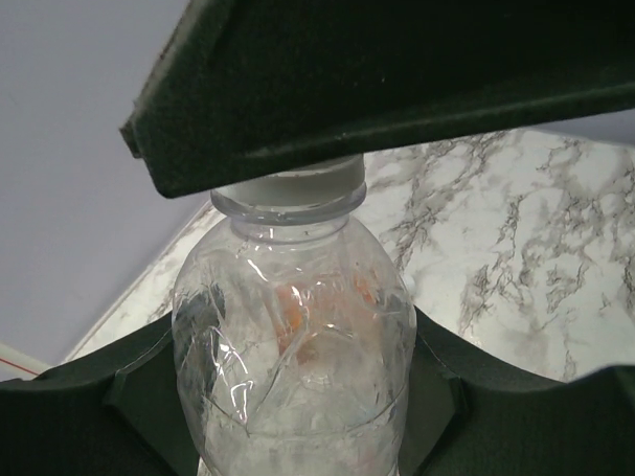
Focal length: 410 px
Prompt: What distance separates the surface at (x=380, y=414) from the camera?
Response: 0.086 m

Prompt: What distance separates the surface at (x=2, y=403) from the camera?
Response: 0.044 m

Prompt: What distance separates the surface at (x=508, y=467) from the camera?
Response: 0.053 m

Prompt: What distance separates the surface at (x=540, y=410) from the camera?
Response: 0.045 m

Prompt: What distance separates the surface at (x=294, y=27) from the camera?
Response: 0.052 m

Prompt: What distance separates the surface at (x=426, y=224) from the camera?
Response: 0.645 m

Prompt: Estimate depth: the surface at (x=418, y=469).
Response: 0.085 m

